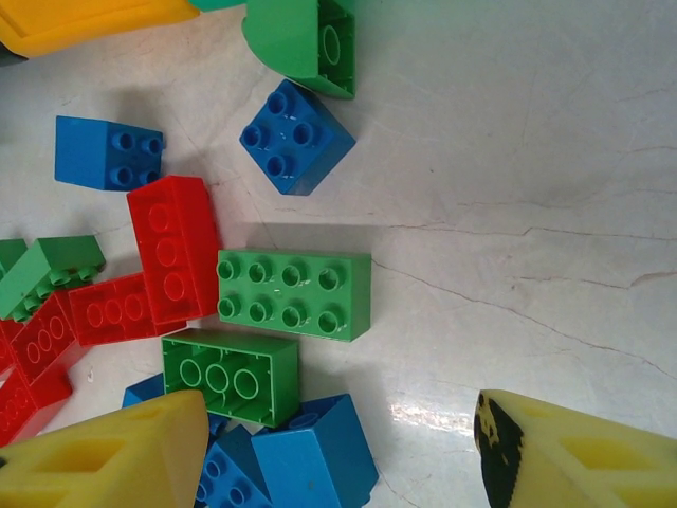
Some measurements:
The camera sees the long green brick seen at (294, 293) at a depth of 6 inches.
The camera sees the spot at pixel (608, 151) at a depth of 5 inches.
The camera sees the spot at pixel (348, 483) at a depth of 6 inches.
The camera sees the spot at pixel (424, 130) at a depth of 6 inches.
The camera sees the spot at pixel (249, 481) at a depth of 7 inches.
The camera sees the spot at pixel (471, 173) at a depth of 6 inches.
